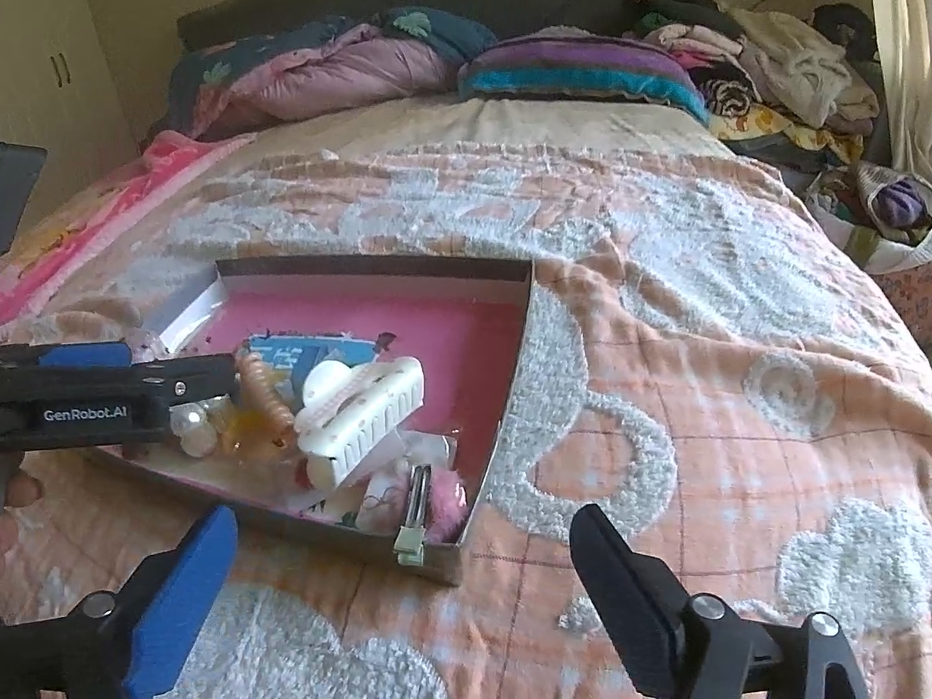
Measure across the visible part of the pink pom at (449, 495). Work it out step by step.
True size ~ 3.1 cm
Edge pixels: (445, 542), (452, 470)
Size in pixels = sqrt((452 - 445)**2 + (542 - 470)**2) = 72 px
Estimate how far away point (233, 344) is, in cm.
36.9
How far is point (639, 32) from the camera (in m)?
1.178
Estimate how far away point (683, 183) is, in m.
0.493
